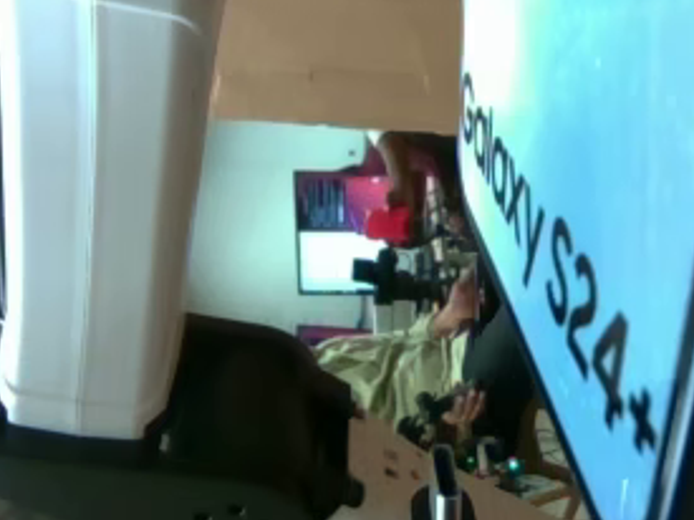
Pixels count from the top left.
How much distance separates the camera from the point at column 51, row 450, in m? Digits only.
0.306

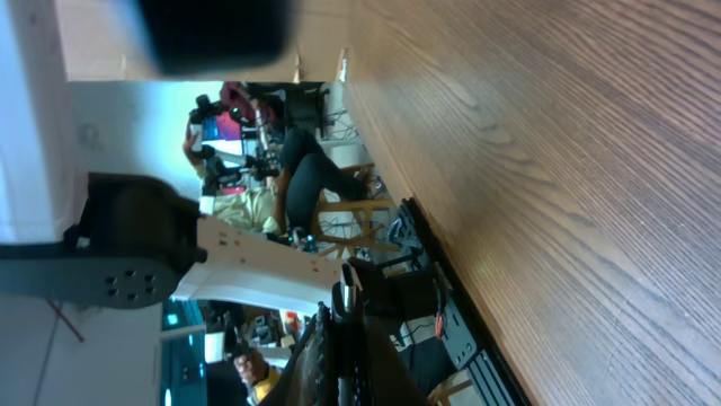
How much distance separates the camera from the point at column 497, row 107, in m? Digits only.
0.381

